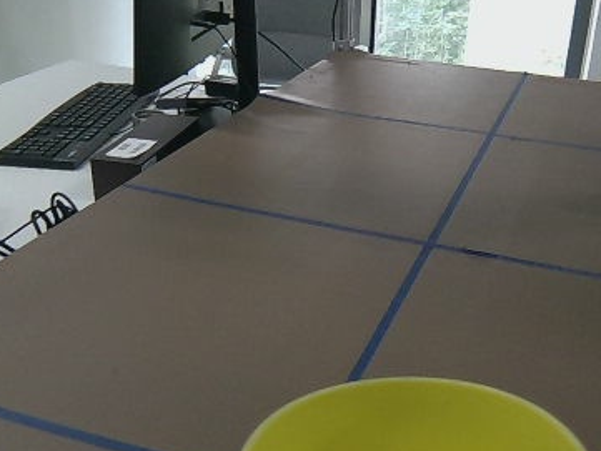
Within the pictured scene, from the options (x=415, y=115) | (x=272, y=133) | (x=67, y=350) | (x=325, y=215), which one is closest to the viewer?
(x=67, y=350)

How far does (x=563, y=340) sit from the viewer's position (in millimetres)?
689

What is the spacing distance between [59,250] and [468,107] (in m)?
0.750

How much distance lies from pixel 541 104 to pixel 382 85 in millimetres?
289

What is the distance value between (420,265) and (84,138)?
30.85 inches

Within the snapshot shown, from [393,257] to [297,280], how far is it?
116mm

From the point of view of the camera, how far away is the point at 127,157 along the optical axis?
1173 millimetres

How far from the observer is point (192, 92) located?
62.39 inches

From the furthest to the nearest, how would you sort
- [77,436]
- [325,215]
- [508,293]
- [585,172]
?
[585,172]
[325,215]
[508,293]
[77,436]

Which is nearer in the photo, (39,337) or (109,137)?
(39,337)

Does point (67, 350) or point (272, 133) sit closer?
point (67, 350)

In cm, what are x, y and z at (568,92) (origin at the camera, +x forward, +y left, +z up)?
(139.7, -49.5, 24.6)

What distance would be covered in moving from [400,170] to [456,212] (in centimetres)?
14.1

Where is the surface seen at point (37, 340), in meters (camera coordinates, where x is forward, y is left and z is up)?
(0.687, 0.226, -0.100)

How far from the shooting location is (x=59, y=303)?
740mm

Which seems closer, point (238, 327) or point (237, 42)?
point (238, 327)

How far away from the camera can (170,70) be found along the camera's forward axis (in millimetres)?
1292

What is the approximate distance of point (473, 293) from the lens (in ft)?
2.492

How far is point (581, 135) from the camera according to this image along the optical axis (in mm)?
1184

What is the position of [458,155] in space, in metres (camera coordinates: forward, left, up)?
(1.101, -0.228, 0.101)

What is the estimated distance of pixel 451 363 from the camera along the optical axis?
25.91 inches

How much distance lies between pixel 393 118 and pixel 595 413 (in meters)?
0.721

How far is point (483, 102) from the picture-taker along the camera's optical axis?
133.4 cm
